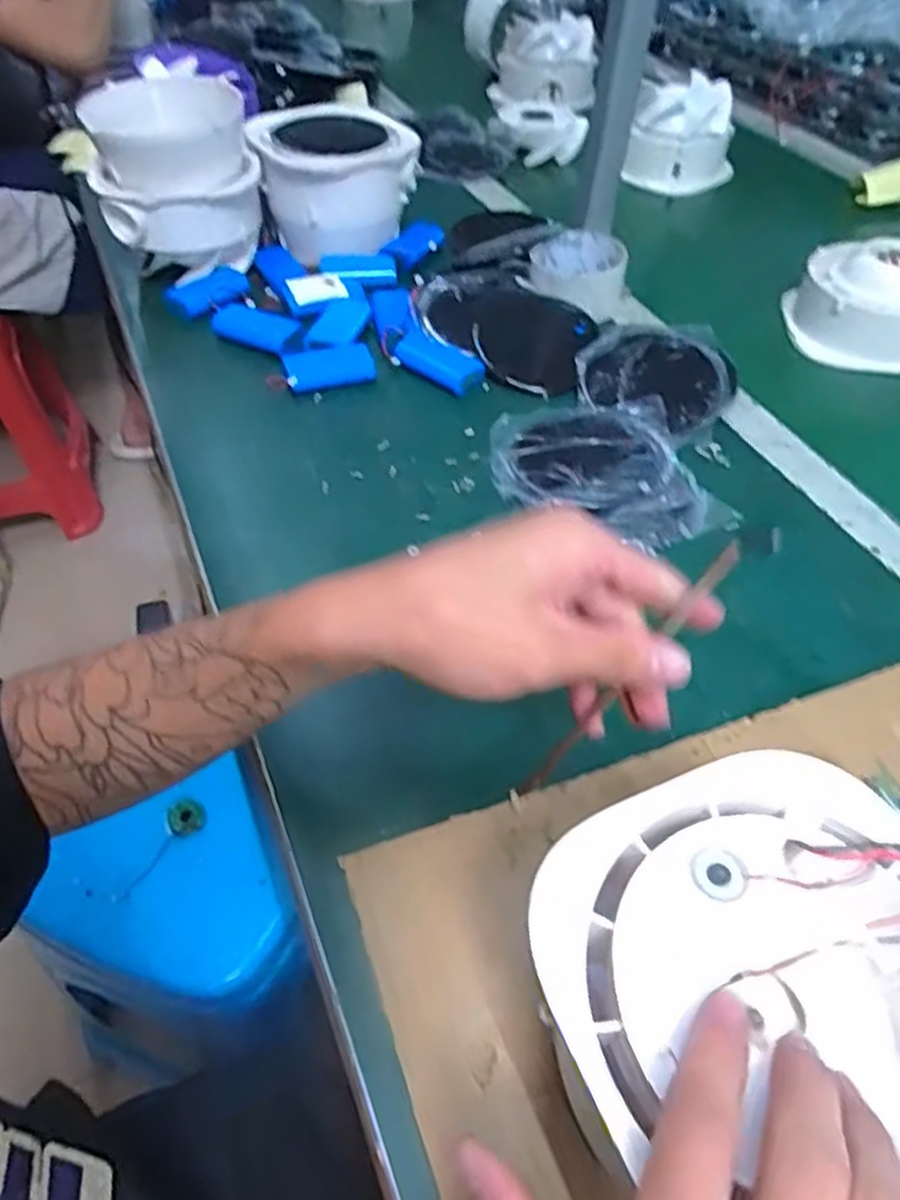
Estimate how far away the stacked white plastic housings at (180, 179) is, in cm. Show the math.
Edge pixels: (181, 61), (183, 267)
Real size ~ 17.7 cm
Size in the image = sqrt((183 - 181)**2 + (267 - 61)**2) = 206 px
Focal length ~ 760 px
Depth = focal length * real size / size in the image = 760 * 17.7 / 206 = 65.3 cm
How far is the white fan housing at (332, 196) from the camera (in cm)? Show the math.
Edge pixels: (247, 141), (421, 141)
Real size ~ 16.8 cm
Size in the image = 421 - 247 = 174 px
Depth = focal length * real size / size in the image = 760 * 16.8 / 174 = 73.4 cm
